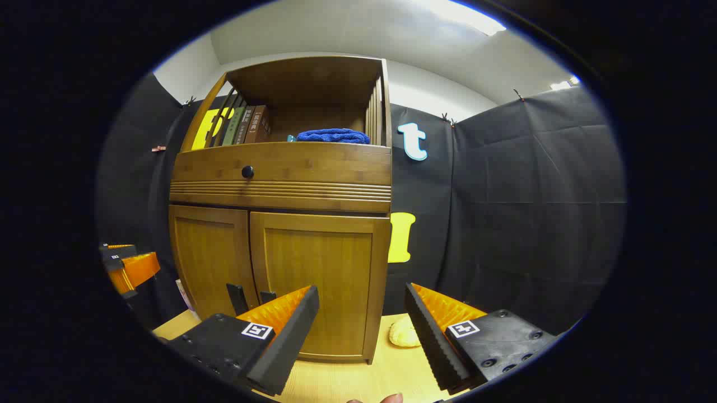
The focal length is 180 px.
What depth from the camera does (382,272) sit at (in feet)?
1.16

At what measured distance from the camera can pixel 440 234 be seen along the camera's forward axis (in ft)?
3.60

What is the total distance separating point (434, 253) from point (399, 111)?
3.698ft

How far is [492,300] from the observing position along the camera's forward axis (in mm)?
649

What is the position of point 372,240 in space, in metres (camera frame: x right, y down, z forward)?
(0.025, 0.079, 0.354)

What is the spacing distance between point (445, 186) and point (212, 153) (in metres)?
1.24

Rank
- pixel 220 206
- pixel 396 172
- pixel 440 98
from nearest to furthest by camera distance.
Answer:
1. pixel 220 206
2. pixel 396 172
3. pixel 440 98

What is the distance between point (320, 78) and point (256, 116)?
0.30 m

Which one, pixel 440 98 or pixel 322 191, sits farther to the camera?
pixel 440 98

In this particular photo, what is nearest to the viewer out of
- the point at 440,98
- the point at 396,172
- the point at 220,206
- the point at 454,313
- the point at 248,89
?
the point at 454,313

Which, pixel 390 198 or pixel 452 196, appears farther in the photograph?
pixel 452 196

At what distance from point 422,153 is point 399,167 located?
0.21m

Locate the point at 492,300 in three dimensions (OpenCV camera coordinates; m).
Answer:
(0.729, 0.595, 0.651)

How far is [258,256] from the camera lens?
1.057 ft

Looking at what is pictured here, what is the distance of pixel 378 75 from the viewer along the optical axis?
0.49 metres

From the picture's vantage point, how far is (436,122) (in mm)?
1138

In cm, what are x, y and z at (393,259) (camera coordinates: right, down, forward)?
(20.0, 36.2, 100.9)

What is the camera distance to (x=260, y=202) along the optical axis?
0.32 m

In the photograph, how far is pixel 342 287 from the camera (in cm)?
34.7

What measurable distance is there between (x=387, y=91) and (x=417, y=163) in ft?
2.43

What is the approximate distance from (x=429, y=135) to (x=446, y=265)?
1.03 meters

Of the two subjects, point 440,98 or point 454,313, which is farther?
point 440,98

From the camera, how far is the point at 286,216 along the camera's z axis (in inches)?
13.09
